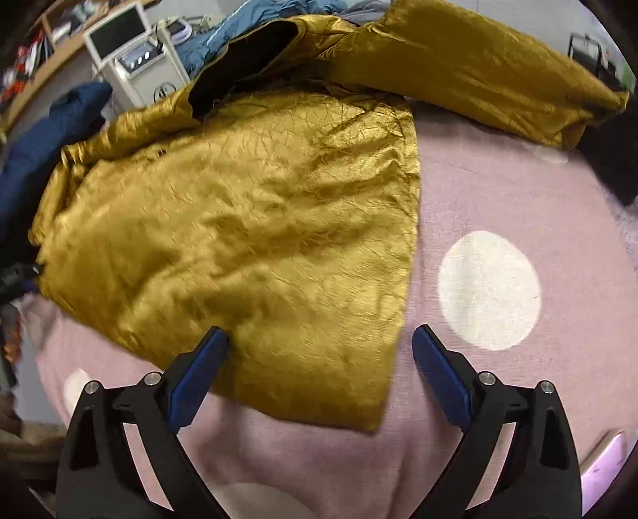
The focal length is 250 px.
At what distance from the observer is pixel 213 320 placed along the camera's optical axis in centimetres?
11.5

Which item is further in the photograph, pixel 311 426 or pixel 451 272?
pixel 451 272

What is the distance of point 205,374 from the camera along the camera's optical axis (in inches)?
3.28

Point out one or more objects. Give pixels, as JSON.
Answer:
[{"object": "screen", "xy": [119, 33]}]

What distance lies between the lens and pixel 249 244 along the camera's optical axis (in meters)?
0.13

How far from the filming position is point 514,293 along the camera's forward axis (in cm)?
10.3

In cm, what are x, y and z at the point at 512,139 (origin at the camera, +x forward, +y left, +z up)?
(16.1, -18.8, 11.9)

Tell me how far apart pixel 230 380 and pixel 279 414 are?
2.9 centimetres

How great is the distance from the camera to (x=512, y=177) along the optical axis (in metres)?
0.14

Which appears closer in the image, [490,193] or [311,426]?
[311,426]

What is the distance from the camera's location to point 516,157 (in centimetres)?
14.9

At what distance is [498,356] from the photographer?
9.1 cm

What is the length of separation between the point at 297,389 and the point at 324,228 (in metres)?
0.08

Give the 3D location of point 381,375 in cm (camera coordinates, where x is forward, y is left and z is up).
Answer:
(9.4, -2.7, -4.8)

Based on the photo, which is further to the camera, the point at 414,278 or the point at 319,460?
the point at 414,278

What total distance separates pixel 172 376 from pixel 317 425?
0.217 ft

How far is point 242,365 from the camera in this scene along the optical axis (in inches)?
4.13

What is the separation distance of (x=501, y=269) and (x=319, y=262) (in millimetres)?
103
